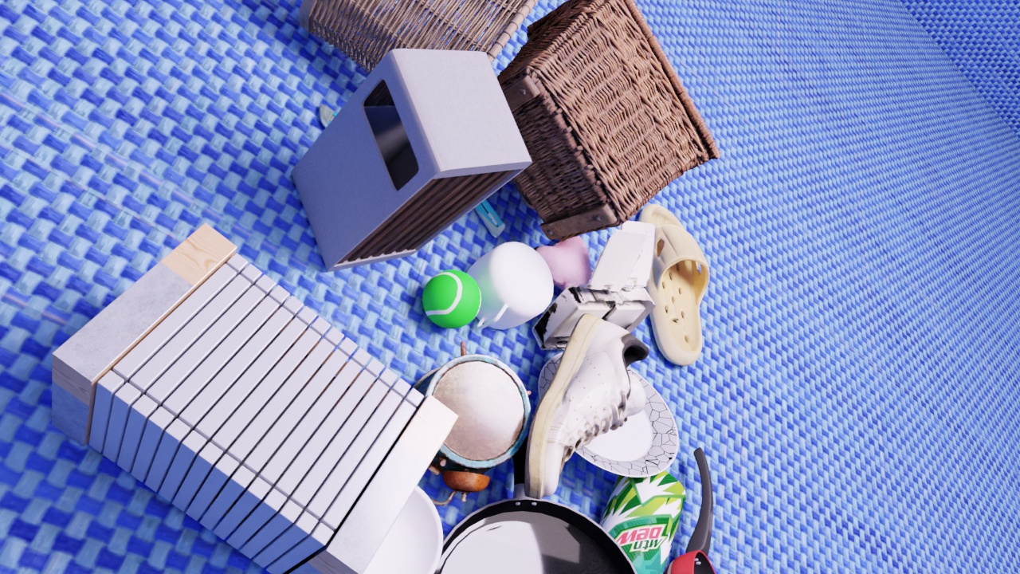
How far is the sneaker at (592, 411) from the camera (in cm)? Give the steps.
Edges: (621, 327), (536, 498)
Actual size parallel to the image plane ≈ 20.6 cm
Apparent size = √((621 − 536)² + (498 − 327)²) = 191 px
Focal length ≈ 730 px
Distance = focal length × actual size ÷ apparent size = 730 × 20.6 ÷ 191 = 78.7 cm
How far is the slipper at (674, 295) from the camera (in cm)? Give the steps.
Edges: (663, 207), (683, 365)
Actual size parallel to the image plane ≈ 23.6 cm
Apparent size = √((683 − 663)² + (365 − 207)²) = 159 px
Distance = focal length × actual size ÷ apparent size = 730 × 23.6 ÷ 159 = 108.4 cm
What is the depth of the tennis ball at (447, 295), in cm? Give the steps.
Edges: (421, 299), (481, 299)
Actual size parallel to the image plane ≈ 6.6 cm
Apparent size = 481 − 421 = 60 px
Distance = focal length × actual size ÷ apparent size = 730 × 6.6 ÷ 60 = 80.3 cm
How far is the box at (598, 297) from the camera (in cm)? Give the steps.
Edges: (652, 224), (544, 348)
Actual size parallel to the image plane ≈ 20.3 cm
Apparent size = √((652 − 544)² + (348 − 224)²) = 164 px
Distance = focal length × actual size ÷ apparent size = 730 × 20.3 ÷ 164 = 90.4 cm
